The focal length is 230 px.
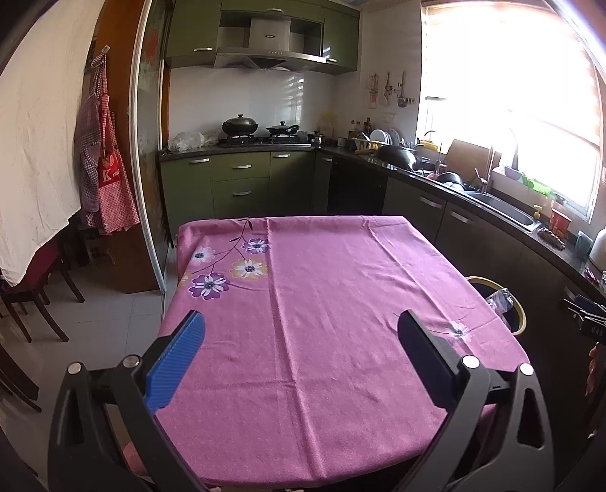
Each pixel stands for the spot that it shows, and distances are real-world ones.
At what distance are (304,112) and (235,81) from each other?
0.80 metres

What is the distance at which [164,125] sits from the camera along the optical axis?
5.266 ft

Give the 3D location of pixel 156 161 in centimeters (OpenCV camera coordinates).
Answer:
(-109.6, -66.6, 144.1)

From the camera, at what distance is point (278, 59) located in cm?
152.5

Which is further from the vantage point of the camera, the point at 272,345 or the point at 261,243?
the point at 261,243

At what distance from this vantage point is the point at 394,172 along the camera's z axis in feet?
3.71

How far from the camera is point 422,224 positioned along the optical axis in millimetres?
1028

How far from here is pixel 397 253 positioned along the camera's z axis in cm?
51.9

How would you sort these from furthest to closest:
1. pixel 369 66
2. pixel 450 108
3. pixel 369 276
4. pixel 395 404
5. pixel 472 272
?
pixel 369 66 > pixel 450 108 > pixel 472 272 > pixel 369 276 > pixel 395 404

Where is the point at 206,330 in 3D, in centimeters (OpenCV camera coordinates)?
(-13.4, 11.7, 29.9)

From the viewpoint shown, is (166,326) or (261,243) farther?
(261,243)

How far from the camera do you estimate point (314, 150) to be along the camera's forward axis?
6.130ft

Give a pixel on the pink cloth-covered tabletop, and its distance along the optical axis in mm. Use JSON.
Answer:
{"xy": [322, 302], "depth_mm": 368}

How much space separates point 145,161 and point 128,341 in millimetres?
1060

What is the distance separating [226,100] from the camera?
1808mm

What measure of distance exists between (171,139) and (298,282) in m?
2.13

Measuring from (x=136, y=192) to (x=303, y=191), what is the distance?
1.39 metres

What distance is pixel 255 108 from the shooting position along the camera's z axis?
1.96m
